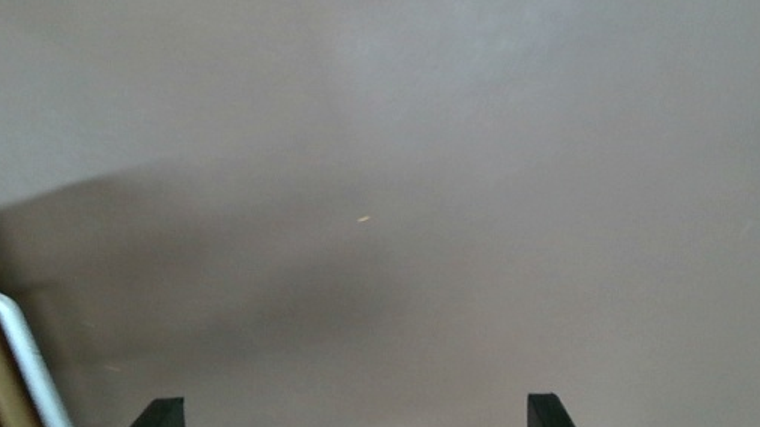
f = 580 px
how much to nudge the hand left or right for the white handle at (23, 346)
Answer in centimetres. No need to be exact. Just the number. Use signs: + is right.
-30

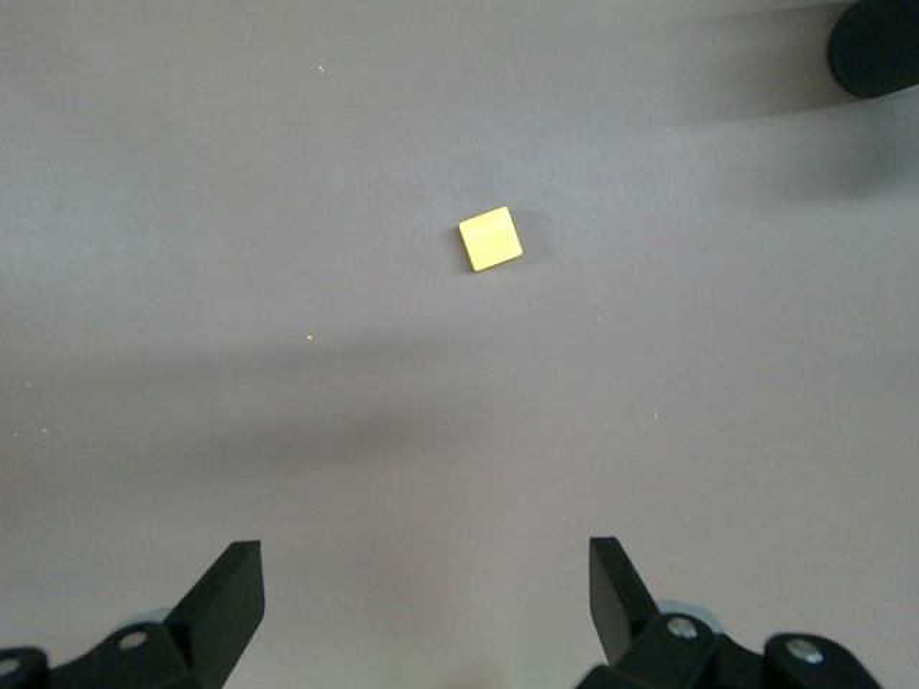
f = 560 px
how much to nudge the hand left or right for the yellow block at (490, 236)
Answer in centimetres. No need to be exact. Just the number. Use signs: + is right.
+4

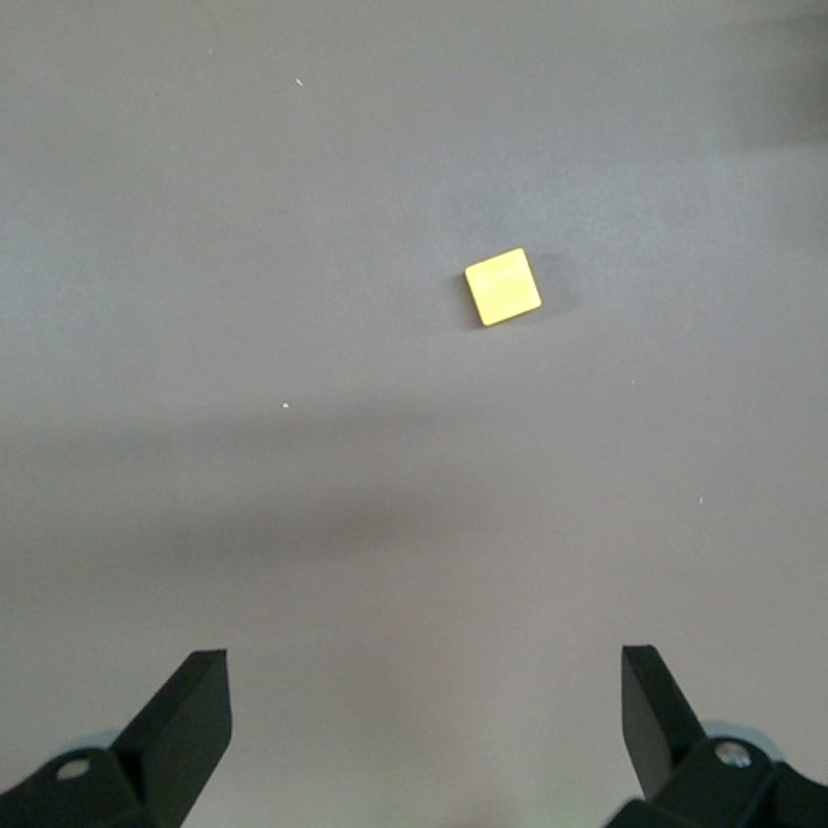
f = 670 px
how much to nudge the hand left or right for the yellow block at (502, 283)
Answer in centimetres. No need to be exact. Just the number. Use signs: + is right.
+4

